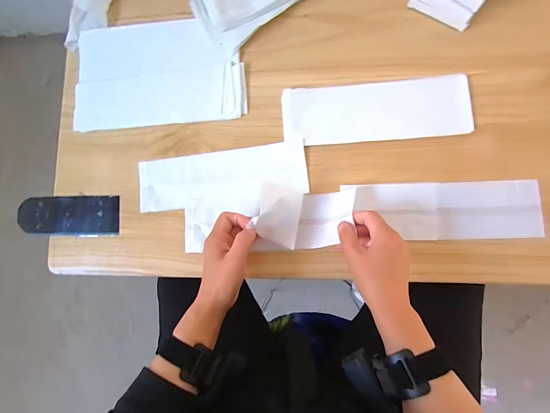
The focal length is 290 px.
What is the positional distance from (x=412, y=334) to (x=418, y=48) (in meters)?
0.384

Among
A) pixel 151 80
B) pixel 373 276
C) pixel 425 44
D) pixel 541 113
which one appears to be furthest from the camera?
pixel 151 80

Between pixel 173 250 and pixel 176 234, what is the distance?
24 mm

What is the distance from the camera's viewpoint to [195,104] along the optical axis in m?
0.439

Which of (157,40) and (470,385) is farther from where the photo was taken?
(157,40)

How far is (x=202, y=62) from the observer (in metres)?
0.442

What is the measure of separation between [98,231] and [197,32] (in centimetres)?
33.6

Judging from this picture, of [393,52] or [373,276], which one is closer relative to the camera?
[373,276]

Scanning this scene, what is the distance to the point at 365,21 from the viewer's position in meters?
0.433

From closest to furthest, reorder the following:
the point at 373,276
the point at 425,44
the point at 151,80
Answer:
the point at 373,276 → the point at 425,44 → the point at 151,80

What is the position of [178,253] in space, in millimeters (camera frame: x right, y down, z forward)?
(-141, 69, 421)

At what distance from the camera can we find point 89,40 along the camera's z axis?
1.524 feet

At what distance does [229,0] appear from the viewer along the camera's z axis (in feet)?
1.368

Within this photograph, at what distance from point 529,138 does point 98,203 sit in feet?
1.980

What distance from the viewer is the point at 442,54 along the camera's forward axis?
41.0 centimetres

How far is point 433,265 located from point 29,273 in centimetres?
112.3

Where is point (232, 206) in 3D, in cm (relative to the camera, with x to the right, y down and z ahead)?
(-6.2, 0.0, 42.3)

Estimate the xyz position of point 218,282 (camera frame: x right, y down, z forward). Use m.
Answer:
(-0.063, 0.085, 0.322)

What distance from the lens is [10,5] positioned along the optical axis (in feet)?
3.479

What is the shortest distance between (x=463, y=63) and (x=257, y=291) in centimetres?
75.4

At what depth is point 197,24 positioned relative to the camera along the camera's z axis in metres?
0.435

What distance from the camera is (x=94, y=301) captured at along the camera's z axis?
3.464 feet
